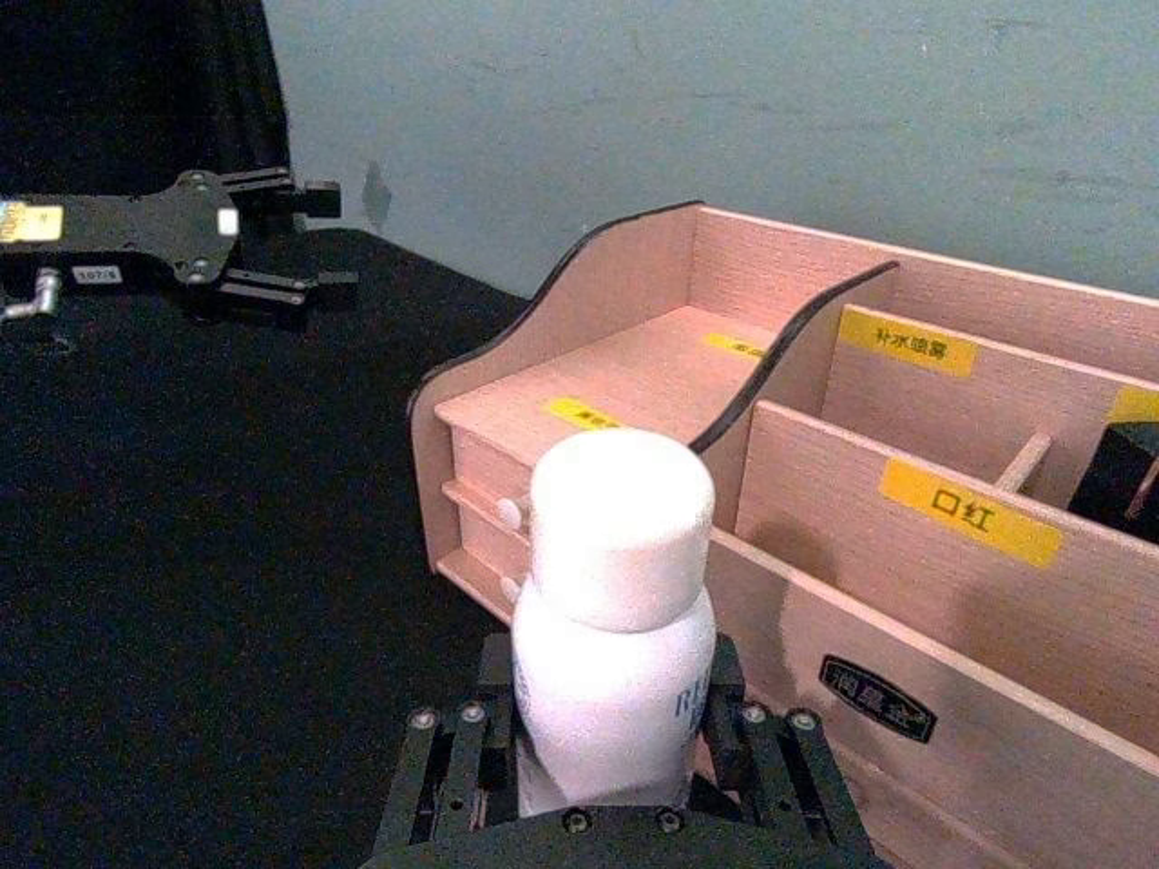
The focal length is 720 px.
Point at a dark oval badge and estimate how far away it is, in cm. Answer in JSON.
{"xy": [862, 688], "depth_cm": 18.8}
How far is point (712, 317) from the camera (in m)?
0.380
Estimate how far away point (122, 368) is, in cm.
51.6
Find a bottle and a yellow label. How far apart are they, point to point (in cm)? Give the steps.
Bottle: pixel (613, 629), depth ≈ 12.5 cm
Yellow label: pixel (984, 520), depth ≈ 20.7 cm
Gap across the image ≈ 11.3 cm
Depth gap = 20.7 − 12.5 = 8.2 cm
Straight-line distance = √(gap across the image² + depth gap²) = √(11.3² + 8.2²) = 14.0 cm
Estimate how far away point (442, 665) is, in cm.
28.2
